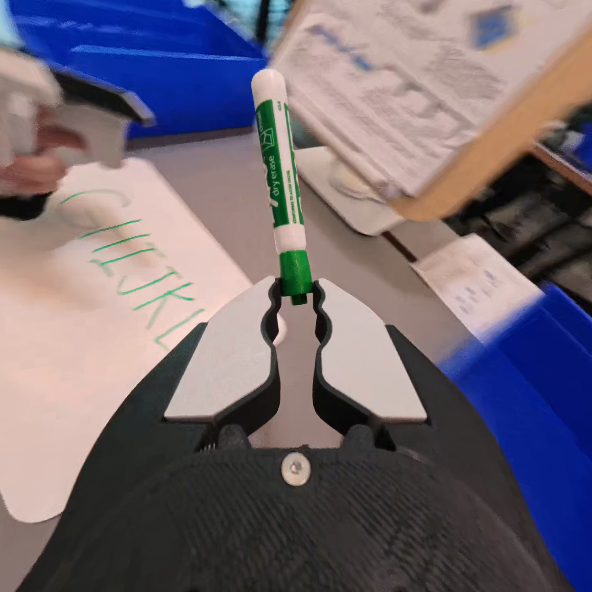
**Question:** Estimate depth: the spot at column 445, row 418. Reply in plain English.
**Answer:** The z-distance from the camera to the spot at column 445, row 418 is 6.3 cm.

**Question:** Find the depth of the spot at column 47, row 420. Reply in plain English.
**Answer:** From where the picture was taken, the spot at column 47, row 420 is about 18.0 cm away.

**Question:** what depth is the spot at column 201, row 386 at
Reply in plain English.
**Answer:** Seen from the camera, the spot at column 201, row 386 lies at a depth of 7.1 cm.

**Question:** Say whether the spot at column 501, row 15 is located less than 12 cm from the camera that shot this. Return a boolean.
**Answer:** false

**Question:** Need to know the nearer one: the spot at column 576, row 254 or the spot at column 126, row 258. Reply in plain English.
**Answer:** From the camera's viewpoint, the closer of the spot at column 576, row 254 and the spot at column 126, row 258 is the spot at column 126, row 258.

